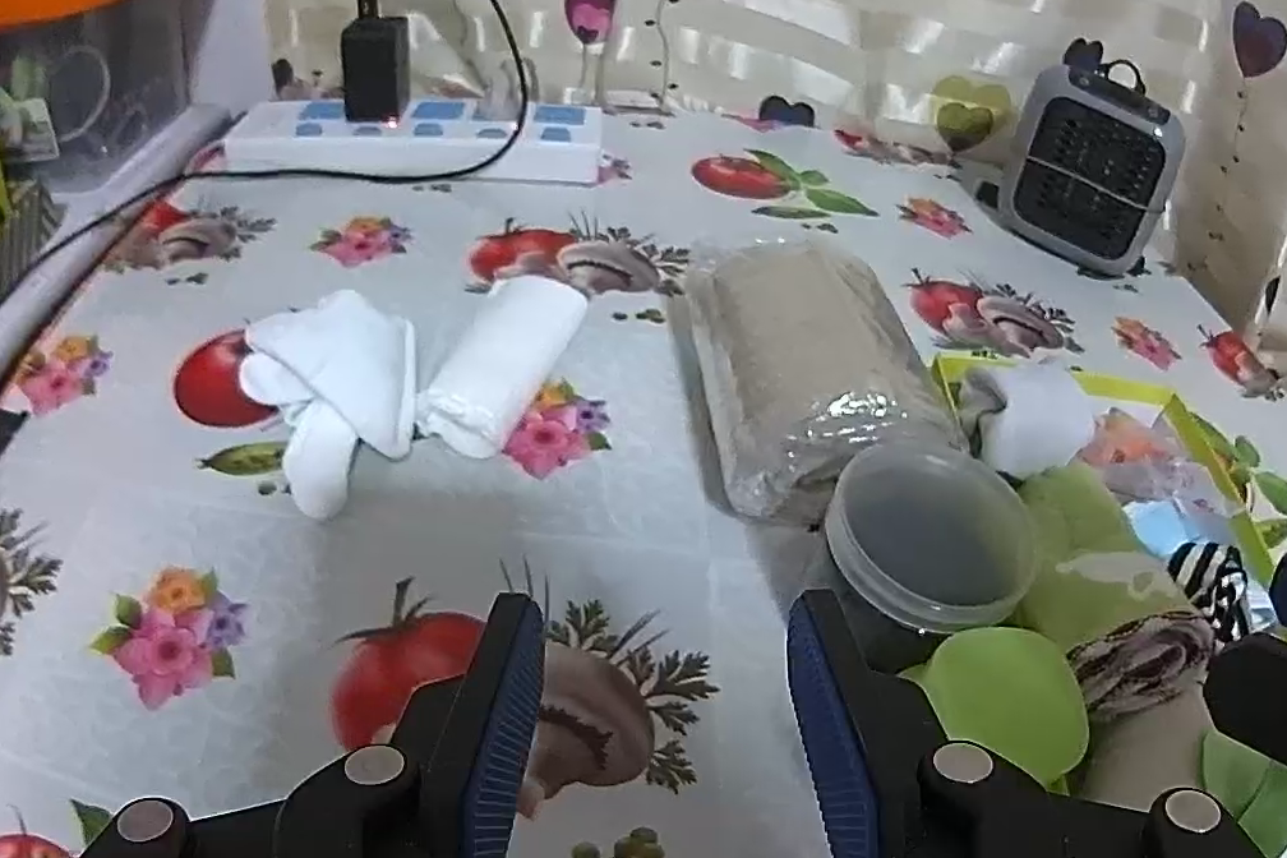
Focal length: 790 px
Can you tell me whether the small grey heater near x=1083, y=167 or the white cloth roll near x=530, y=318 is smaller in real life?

white cloth roll

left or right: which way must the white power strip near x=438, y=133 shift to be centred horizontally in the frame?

right

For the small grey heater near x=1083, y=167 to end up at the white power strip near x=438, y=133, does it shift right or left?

left

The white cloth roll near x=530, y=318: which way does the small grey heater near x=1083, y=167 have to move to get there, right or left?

left

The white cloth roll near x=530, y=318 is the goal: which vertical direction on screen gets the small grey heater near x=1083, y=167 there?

down

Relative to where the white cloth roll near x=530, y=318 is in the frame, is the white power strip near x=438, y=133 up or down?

up

